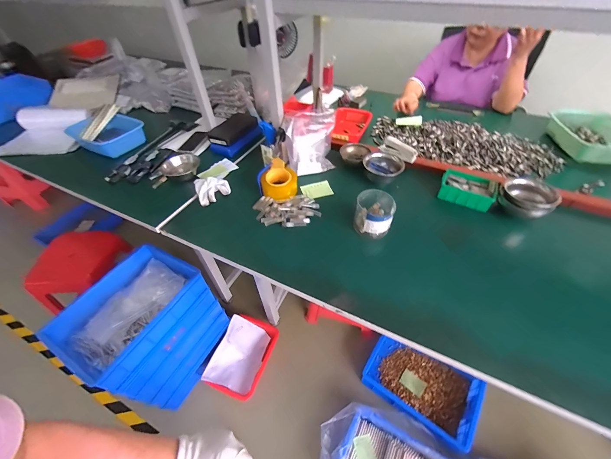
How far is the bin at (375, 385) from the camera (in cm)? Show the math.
Edge pixels: (363, 368), (478, 422)
Physical size ≈ 51.7 cm
Size in the image = √((478 - 363)² + (422 - 368)²) = 127 px
Focal length ≈ 260 px
Depth = focal length · physical size / size in the image = 260 · 51.7 / 127 = 105.8 cm
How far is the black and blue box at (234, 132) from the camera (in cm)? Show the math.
Edge pixels: (212, 151), (256, 119)
Physical size ≈ 21.3 cm
Size in the image = √((256 - 212)² + (151 - 119)²) = 54 px
Depth = focal length · physical size / size in the image = 260 · 21.3 / 54 = 102.6 cm
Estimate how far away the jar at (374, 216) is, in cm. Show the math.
Edge pixels: (374, 188), (374, 238)
Physical size ≈ 13.5 cm
Size in the image = 238 - 188 = 50 px
Depth = focal length · physical size / size in the image = 260 · 13.5 / 50 = 70.2 cm
